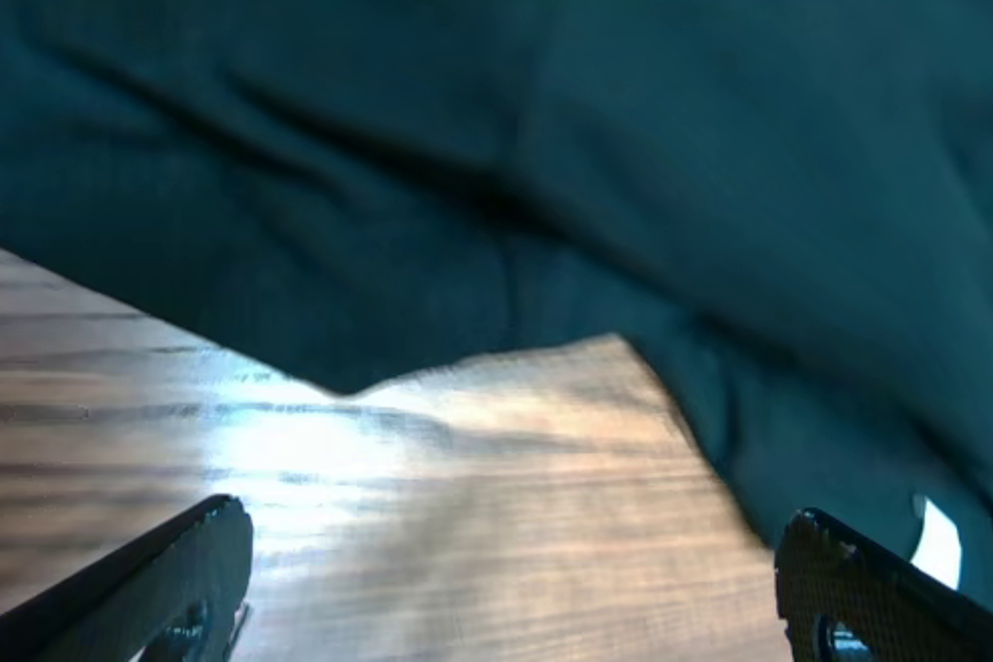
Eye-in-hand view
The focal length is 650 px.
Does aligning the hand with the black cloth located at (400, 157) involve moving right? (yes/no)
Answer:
No
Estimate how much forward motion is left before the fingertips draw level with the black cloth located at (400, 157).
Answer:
Roughly 73mm.
